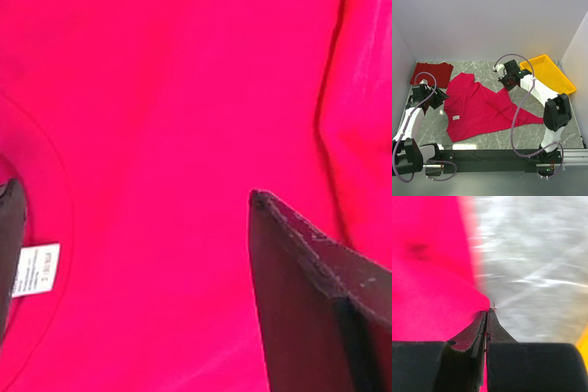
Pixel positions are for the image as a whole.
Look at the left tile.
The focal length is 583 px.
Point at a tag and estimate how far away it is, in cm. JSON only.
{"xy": [36, 272], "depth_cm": 27.3}
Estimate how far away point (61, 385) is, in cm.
30.0
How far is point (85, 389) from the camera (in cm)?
30.9
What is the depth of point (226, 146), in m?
0.334
